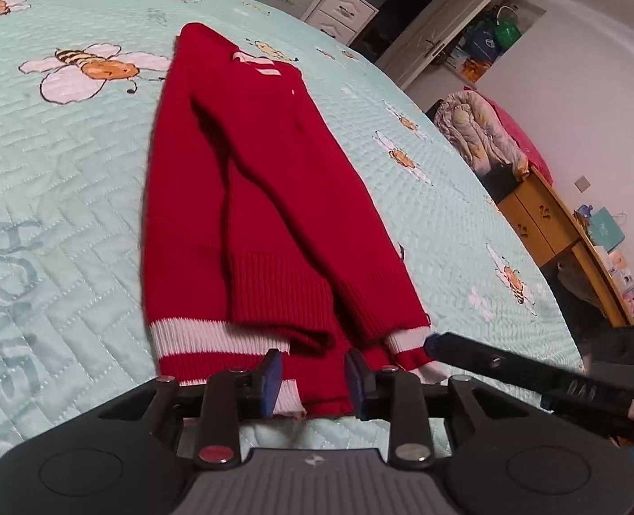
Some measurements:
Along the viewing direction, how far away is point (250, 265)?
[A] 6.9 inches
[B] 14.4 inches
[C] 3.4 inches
[A]
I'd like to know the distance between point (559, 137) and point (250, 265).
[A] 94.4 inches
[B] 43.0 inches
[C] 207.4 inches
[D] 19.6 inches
[A]
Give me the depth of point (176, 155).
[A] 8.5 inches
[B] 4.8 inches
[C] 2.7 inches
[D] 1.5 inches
[A]
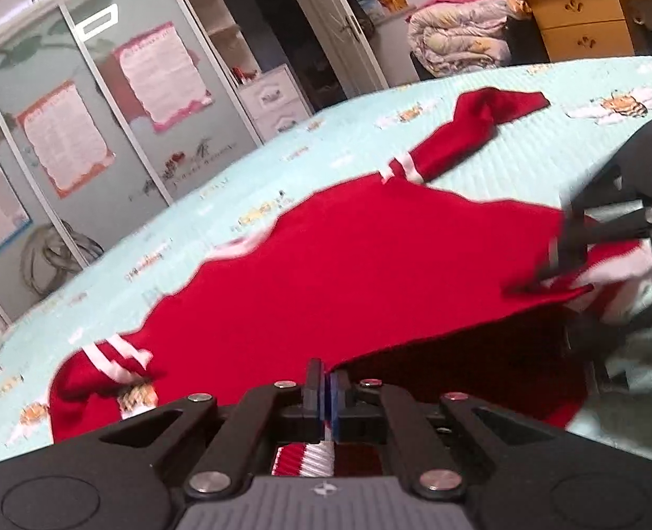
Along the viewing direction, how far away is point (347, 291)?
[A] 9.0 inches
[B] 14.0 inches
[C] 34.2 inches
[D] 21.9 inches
[B]
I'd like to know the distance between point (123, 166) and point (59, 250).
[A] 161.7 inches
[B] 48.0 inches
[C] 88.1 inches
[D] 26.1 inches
[D]
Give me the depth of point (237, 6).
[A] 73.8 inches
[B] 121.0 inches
[B]
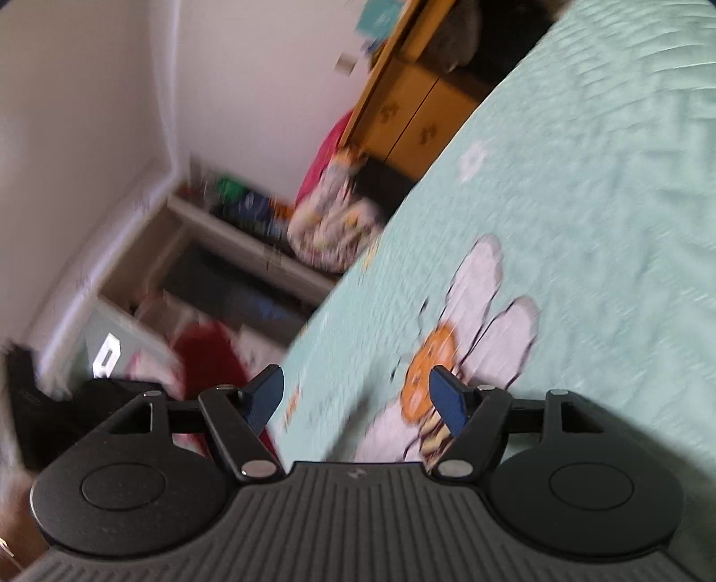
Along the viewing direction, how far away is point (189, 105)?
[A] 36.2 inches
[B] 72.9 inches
[B]
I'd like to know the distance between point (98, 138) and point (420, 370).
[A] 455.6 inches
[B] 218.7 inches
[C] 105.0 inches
[C]
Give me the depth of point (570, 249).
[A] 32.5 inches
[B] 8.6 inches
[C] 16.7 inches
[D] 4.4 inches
[D]
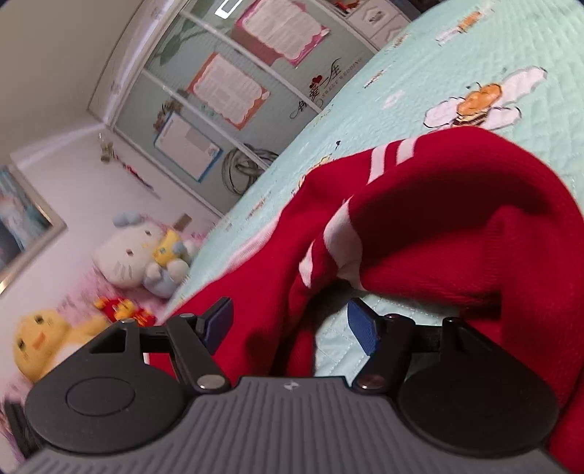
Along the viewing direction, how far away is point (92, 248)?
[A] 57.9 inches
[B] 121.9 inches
[A]
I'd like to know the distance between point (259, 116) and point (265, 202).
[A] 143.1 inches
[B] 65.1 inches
[B]
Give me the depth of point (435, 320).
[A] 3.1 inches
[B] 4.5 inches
[B]
